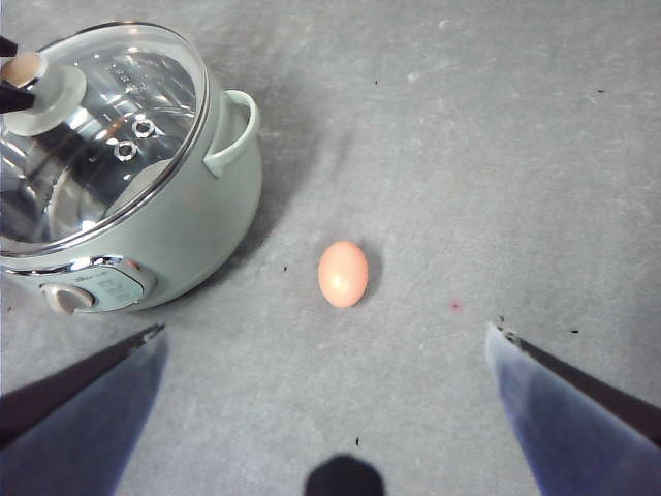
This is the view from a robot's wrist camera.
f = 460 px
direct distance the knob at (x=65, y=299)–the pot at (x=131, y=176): 165 mm
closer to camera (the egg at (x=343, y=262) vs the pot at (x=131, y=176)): the egg
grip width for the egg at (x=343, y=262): 42 mm
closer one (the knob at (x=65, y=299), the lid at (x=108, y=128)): the knob
